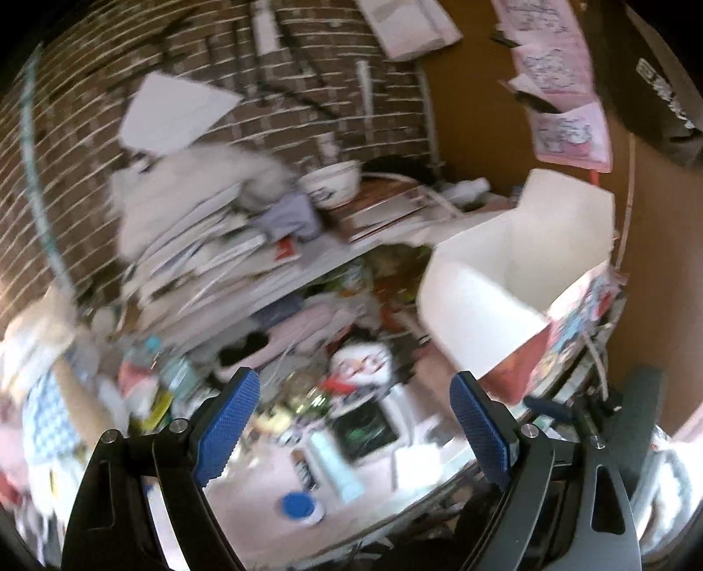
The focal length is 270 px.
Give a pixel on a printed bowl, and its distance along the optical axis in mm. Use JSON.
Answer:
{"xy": [332, 182], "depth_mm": 400}

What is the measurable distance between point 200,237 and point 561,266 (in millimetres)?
499

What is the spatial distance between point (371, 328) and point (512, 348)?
0.770ft

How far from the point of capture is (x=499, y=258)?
322 millimetres

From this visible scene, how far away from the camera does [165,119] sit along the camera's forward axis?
41.6cm

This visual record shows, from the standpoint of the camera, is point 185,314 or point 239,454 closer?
point 239,454

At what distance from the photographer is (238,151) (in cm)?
44.7

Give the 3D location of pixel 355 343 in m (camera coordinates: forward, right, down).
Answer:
(0.338, 0.005, 0.056)

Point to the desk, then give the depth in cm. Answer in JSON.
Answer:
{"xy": [387, 488], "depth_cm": 20.2}

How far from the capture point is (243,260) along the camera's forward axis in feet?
1.31

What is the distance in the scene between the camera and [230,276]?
0.38m

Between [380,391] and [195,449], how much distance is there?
259mm

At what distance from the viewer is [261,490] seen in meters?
0.21

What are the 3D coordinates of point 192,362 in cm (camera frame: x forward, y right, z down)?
(37.6, -25.8, 10.1)

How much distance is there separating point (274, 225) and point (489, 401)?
0.39m

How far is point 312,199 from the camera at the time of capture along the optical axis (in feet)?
1.40

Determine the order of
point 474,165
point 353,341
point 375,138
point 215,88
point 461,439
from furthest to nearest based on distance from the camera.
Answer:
1. point 375,138
2. point 474,165
3. point 215,88
4. point 353,341
5. point 461,439

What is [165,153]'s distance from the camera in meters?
0.46

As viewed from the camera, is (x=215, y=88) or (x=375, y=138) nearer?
(x=215, y=88)
